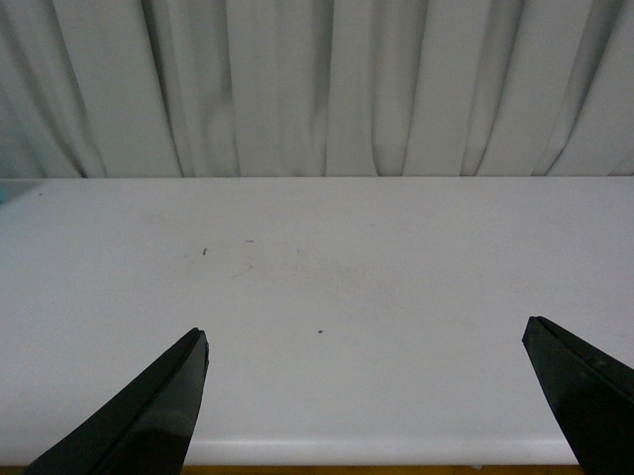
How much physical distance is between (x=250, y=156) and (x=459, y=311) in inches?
16.10

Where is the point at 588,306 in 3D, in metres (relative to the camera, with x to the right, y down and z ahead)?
(0.312, 0.074, 0.449)

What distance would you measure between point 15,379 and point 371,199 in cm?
50.8

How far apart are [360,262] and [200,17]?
1.322 ft

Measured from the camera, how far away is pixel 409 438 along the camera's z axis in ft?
1.073

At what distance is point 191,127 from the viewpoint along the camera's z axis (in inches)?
24.95

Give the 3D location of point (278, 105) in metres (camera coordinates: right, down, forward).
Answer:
(-0.059, -0.212, 0.607)

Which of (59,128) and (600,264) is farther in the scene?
(59,128)

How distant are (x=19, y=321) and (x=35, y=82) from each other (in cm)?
38.2

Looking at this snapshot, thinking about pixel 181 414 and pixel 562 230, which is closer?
pixel 181 414

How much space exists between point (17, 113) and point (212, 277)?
43.9 cm

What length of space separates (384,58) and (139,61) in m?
0.359

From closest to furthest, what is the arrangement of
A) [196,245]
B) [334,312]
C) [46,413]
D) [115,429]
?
[115,429], [46,413], [334,312], [196,245]

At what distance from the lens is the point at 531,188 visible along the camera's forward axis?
69.7 cm

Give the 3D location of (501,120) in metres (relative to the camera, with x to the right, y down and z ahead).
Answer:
(0.293, -0.195, 0.624)

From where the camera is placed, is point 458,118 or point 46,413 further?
point 458,118

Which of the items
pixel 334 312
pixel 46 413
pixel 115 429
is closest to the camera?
pixel 115 429

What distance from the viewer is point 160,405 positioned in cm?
7.6

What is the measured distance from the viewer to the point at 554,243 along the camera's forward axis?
0.565 meters

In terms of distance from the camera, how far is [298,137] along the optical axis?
63.8 centimetres

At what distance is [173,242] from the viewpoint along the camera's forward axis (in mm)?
563

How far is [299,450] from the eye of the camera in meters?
0.323

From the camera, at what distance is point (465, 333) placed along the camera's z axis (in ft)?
1.392
